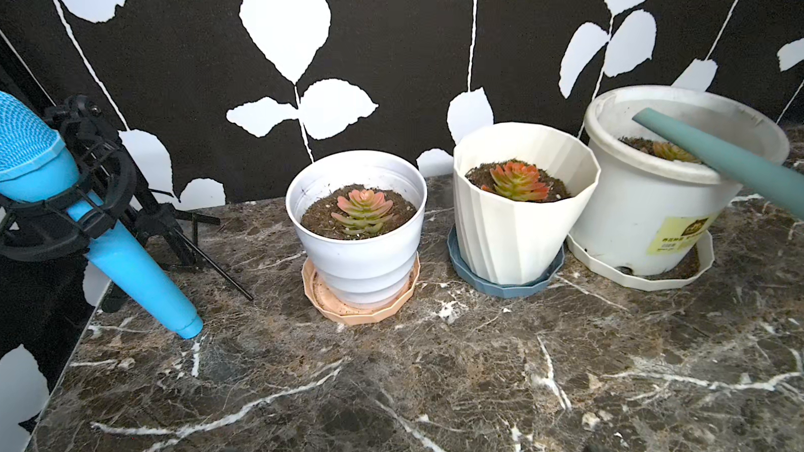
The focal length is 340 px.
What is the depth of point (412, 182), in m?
0.339
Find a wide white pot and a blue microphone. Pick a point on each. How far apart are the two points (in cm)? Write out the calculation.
Wide white pot: pixel (512, 235), depth ~ 31.3 cm
Blue microphone: pixel (12, 151), depth ~ 20.1 cm
Offset across the image ~ 33.2 cm
Depth offset = 31.3 - 20.1 = 11.2 cm
Total distance = sqrt(offset across the image**2 + depth offset**2) = sqrt(33.2**2 + 11.2**2) = 35.0 cm
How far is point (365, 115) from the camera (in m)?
0.484
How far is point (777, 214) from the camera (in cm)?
45.2
